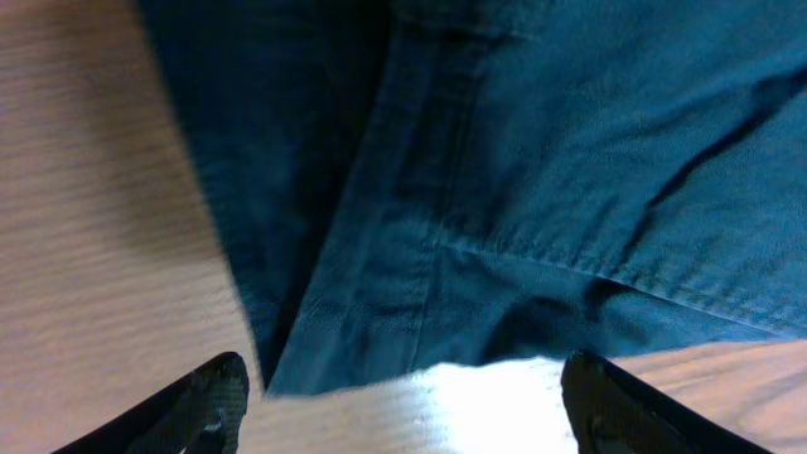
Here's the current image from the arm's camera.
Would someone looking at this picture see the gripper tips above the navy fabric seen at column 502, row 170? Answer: No.
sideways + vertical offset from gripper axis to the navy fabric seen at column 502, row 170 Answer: Right by 0.029 m / up by 0.033 m.
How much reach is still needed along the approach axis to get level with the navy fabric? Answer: 0.047 m.
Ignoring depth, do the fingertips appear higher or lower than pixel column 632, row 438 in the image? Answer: Higher.
